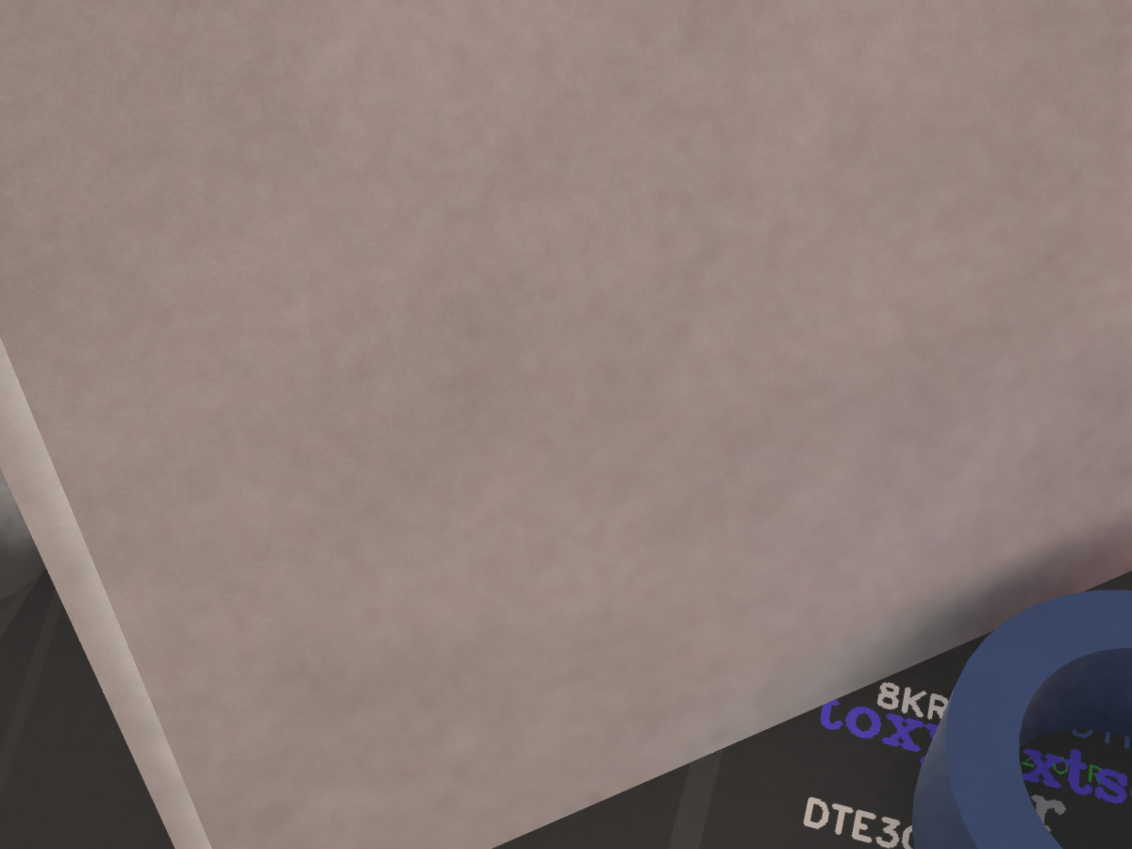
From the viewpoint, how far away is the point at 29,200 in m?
0.21

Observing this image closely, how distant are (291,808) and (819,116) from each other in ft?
0.69

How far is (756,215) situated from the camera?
27.8 cm

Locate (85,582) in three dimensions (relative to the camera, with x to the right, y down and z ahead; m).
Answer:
(-0.088, 0.029, 0.276)

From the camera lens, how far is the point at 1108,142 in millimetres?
311

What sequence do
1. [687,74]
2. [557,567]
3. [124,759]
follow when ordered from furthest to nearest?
[124,759] > [557,567] > [687,74]

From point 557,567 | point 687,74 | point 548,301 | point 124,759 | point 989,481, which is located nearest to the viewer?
point 687,74

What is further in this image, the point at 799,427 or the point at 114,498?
the point at 799,427

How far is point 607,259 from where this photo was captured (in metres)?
0.27

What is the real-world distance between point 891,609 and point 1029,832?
7.4 cm

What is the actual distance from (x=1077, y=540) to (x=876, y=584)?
0.264 feet

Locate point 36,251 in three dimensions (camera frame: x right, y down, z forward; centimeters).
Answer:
(-7.5, -2.5, 21.4)

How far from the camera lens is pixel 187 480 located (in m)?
0.26

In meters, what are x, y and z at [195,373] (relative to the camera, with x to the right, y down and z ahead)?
(-0.060, -0.008, 0.245)

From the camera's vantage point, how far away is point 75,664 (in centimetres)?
47.1

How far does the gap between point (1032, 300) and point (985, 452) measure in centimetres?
5.7

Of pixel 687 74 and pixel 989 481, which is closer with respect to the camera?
pixel 687 74

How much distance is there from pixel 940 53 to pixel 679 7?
0.197 ft

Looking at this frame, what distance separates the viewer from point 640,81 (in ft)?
0.79

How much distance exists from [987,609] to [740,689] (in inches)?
3.57

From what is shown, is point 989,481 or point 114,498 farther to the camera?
point 989,481

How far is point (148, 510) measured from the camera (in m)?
0.26

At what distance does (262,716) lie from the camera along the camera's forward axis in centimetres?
32.9
